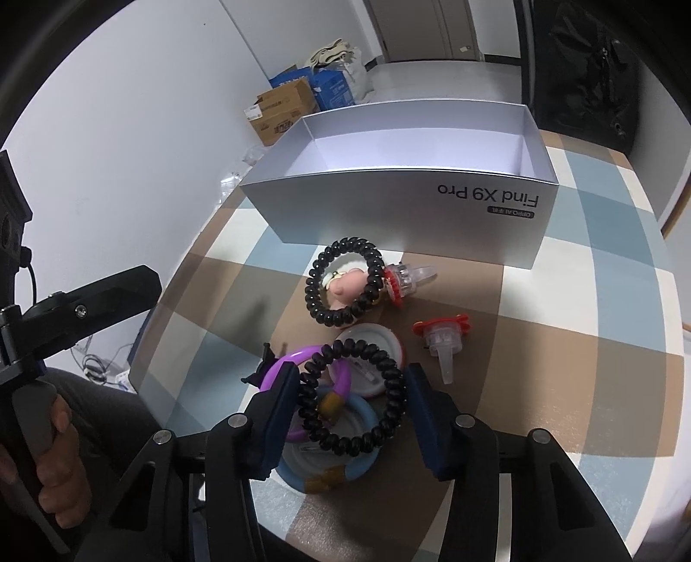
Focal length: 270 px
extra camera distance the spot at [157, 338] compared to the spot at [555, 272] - 8.2 cm
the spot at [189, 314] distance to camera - 20.4 cm
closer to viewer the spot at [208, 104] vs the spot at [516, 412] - the spot at [516, 412]
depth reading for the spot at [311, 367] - 12.1 cm
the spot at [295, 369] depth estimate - 10.6 cm
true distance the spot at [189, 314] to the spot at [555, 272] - 27.8 cm
